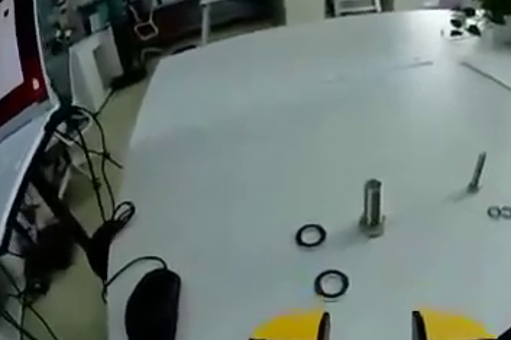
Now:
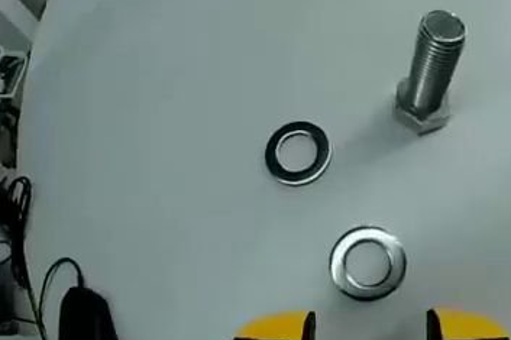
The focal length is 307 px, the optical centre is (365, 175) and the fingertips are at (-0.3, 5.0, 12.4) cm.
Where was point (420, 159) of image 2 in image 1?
[367, 247]
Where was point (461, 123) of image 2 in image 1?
[393, 234]
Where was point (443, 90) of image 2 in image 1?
[378, 216]
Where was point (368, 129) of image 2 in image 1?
[346, 230]
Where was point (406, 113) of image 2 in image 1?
[363, 225]
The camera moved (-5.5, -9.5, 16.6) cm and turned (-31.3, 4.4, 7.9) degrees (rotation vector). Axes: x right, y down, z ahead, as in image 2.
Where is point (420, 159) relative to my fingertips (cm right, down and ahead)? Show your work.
Match in image 1: (367, 247)
Lens distortion: small
Corrected for the turn = (367, 247) rotated by (31.3, -4.4, -7.9) degrees = (341, 76)
Disparity in y = 76 - 159 = -83 px
Pixels from centre = 76 - 175 = -99 px
Depth = (focal length * move down - pixels from centre * move ahead) / disparity = (307 * (-9.5) - (-99) * 16.6) / (-83) = (-2916.5 - (-1643.4)) / (-83) = -1273.1 / (-83) = 15.3 cm
Right of the camera = (x - centre x) * depth / focal length = (420 - 365) * 15.3 / 307 = 2.7 cm
Down from the camera = (y - centre y) * depth / focal length = (159 - 175) * 15.3 / 307 = -0.8 cm
From the fingertips = (right, down, depth) - fingertips = (2.7, -0.8, 15.3) - (-0.3, 5.0, 12.4) = (3.0, -5.8, 2.9) cm
Would the fingertips close on that exact spot? no
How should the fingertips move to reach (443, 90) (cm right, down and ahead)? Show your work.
Match in image 1: (378, 216)
Lens distortion: small
Corrected for the turn = (378, 216) rotated by (31.3, -4.4, -7.9) degrees = (347, 40)
Disparity in x = 347 - 443 = -96 px
Pixels from centre = 347 - 365 = -18 px
Depth = (focal length * move right - pixels from centre * move ahead) / disparity = (307 * (-5.5) - (-18) * 16.6) / (-96) = (-1688.5 - (-298.8)) / (-96) = -1389.7 / (-96) = 14.5 cm
Right of the camera ~ 3.9 cm
Down from the camera ~ -4.2 cm
From the fingertips = (right, down, depth) - fingertips = (3.9, -4.2, 14.5) - (-0.3, 5.0, 12.4) = (4.2, -9.2, 2.1) cm
Would the fingertips close on that exact spot? no
